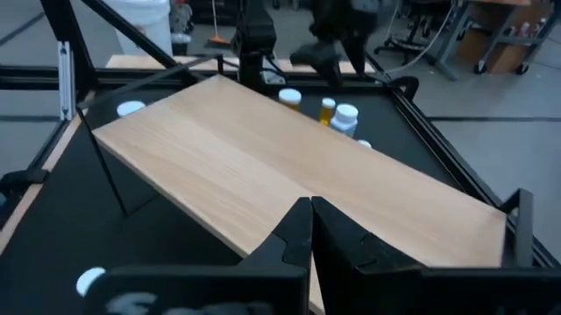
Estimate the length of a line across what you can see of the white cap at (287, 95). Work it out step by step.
Real span ≈ 4.3 cm
Endpoints: (278, 94), (300, 97)
Span in the image = √((300 - 278)² + (97 - 94)²) = 22 px
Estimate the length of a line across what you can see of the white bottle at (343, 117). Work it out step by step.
Real span ≈ 4.4 cm
Endpoints: (335, 113), (356, 123)
Span in the image = √((356 - 335)² + (123 - 113)²) = 23 px
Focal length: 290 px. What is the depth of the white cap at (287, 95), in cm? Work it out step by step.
Depth = focal length · real span / span in the image = 290 · 4.3 / 22 = 56.7 cm
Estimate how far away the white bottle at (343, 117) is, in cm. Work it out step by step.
Depth = focal length · real span / span in the image = 290 · 4.4 / 23 = 55.5 cm
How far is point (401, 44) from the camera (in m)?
3.09
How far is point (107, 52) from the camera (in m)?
2.35
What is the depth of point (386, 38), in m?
3.37
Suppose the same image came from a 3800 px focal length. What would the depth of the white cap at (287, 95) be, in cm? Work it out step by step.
Depth = focal length · real span / span in the image = 3800 · 4.3 / 22 = 742.7 cm
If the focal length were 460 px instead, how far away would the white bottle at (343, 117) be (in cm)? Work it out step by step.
Depth = focal length · real span / span in the image = 460 · 4.4 / 23 = 88.0 cm
